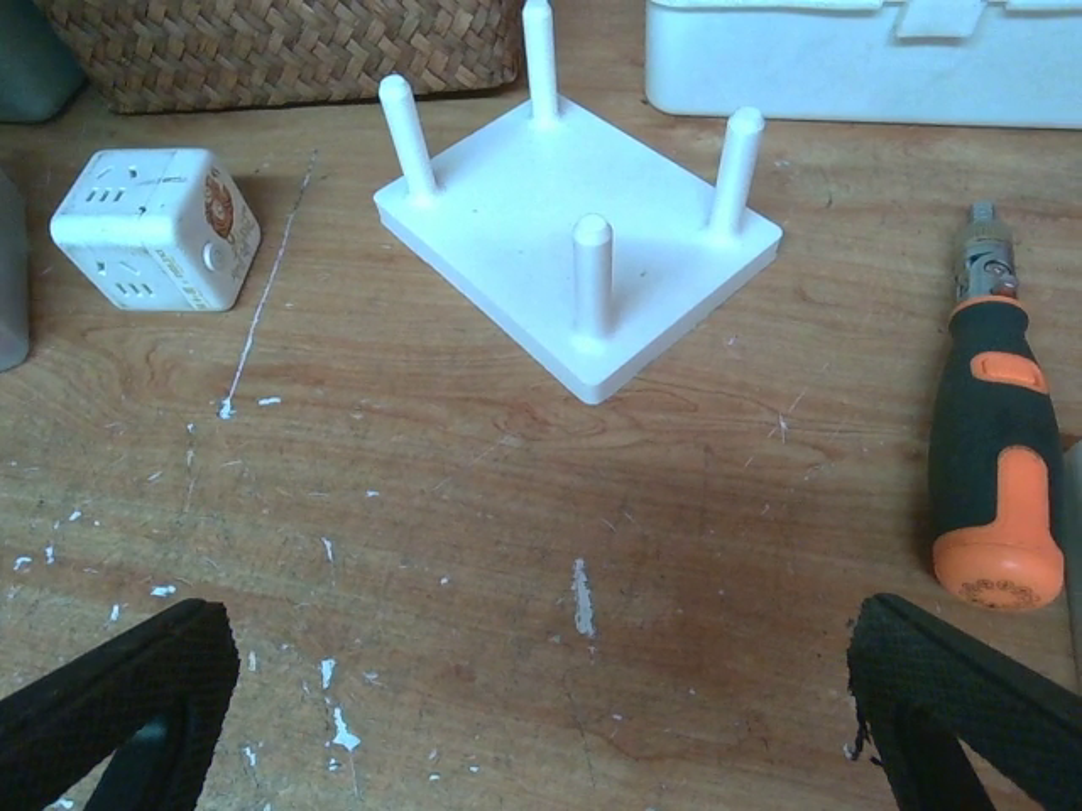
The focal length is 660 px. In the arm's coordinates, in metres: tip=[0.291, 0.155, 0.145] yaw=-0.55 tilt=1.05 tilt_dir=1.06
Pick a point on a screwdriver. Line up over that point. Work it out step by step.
Screwdriver: pixel (993, 443)
Spot straight below the gripper: (573, 738)
Error right in the image ≈ 0.138 m
Error up in the image ≈ 0.080 m
Image right, in the arm's axes = (cos(yaw), sin(yaw)) = (cos(-0.55), sin(-0.55)) = (0.853, -0.523)
Image up, in the arm's axes = (-sin(yaw), cos(yaw)) = (0.523, 0.853)
Move = error right * image right + error up * image up = 0.138 * (0.853, -0.523) + 0.080 * (0.523, 0.853) = (0.160, -0.004) m
Target = tip + move = (0.291, 0.155) + (0.160, -0.004) = (0.451, 0.151) m
Distance to move = sqrt(0.160^2 + (-0.004)^2) = 0.160 m
Lined up before the move (within 0.02 m)? 0.160 >= 0.02, so no
